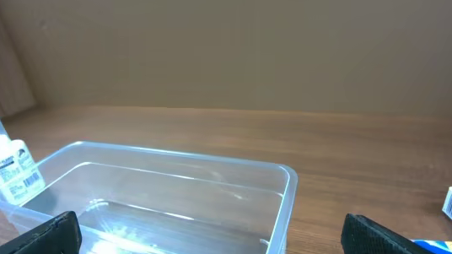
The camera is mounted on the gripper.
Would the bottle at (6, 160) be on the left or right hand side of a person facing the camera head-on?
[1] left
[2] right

[2] right

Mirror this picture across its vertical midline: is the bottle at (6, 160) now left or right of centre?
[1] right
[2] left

[1] right

